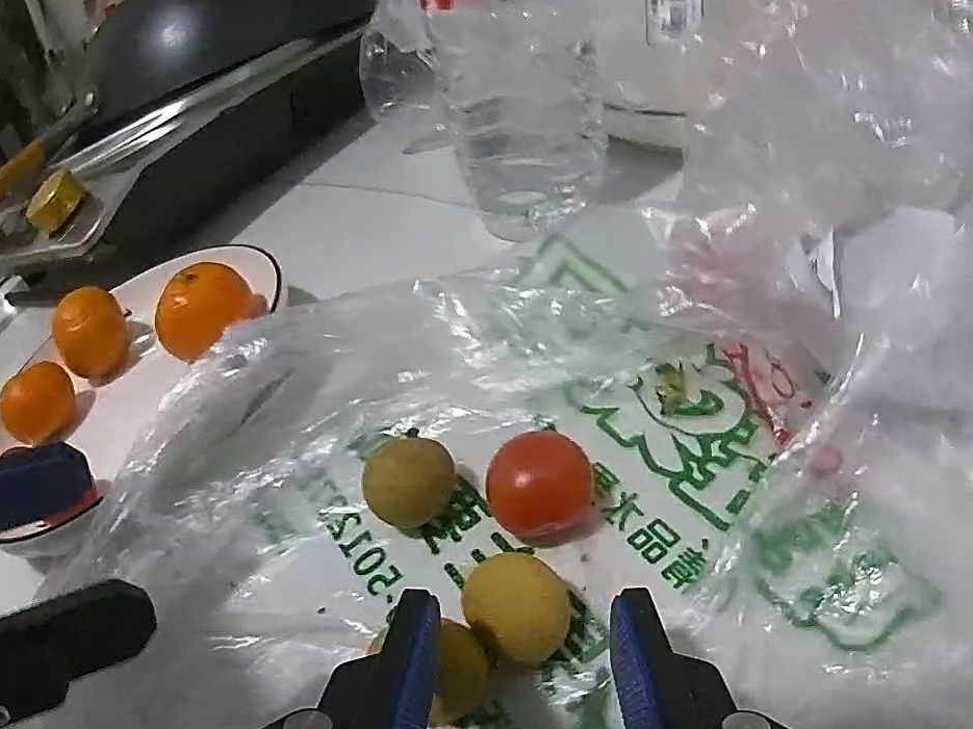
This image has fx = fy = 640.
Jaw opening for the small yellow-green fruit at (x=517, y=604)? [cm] Somewhere near 2.6 centimeters.
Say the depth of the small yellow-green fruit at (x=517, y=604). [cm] It's about 13.5 centimeters away.
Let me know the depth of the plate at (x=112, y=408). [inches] The plate at (x=112, y=408) sits about 9.8 inches away.
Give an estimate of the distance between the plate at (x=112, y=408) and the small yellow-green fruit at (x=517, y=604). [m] It comes to 0.224 meters.
